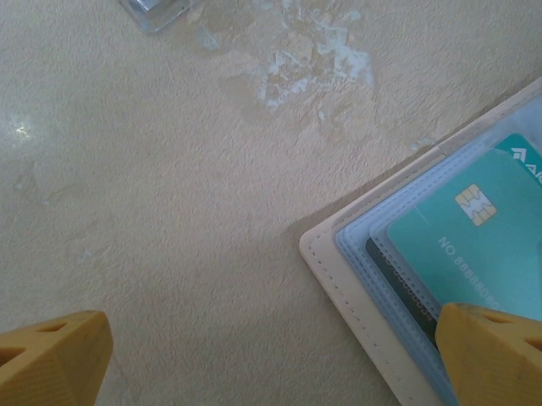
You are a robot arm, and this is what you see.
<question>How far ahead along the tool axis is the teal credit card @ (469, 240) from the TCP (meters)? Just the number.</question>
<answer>0.014</answer>
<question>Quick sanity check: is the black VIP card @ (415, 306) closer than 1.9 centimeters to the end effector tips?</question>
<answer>no</answer>
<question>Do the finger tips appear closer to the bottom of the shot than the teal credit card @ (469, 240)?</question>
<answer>yes</answer>
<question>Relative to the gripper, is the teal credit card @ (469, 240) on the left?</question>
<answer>no</answer>
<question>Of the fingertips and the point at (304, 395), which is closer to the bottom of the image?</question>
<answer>the point at (304, 395)</answer>
